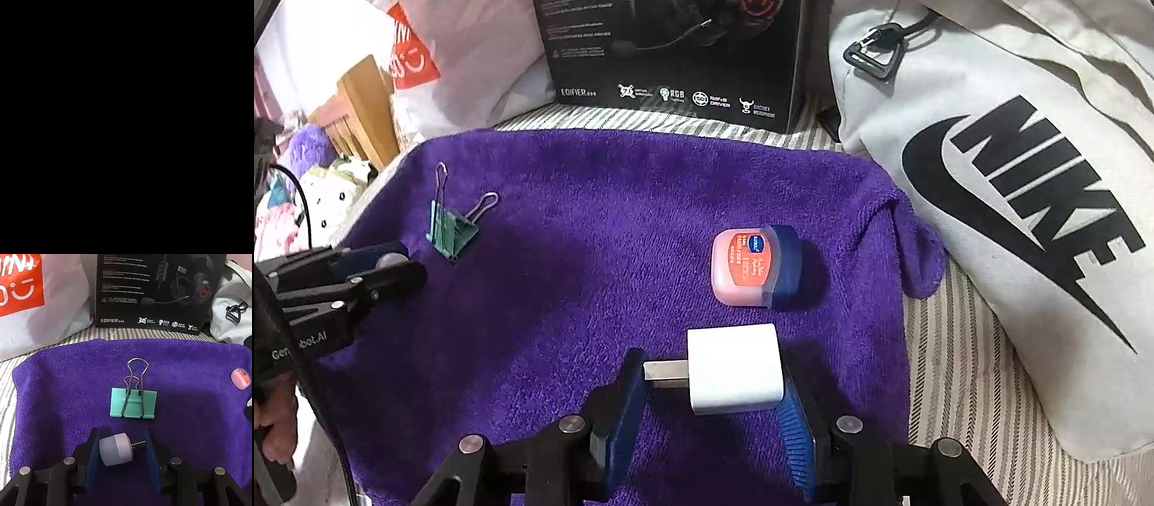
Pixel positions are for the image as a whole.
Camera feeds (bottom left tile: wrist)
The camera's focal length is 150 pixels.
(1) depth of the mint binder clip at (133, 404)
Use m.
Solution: I'd estimate 0.132 metres.
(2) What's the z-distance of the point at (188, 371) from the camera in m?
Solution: It's 0.186 metres away.
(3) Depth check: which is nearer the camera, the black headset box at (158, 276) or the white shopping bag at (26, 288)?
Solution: That's the white shopping bag.
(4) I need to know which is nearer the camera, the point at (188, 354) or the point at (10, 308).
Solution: The point at (10, 308), I think.
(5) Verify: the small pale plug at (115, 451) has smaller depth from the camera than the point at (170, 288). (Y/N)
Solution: Y.
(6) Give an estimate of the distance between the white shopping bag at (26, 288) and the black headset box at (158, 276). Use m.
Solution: Approximately 0.180 metres.
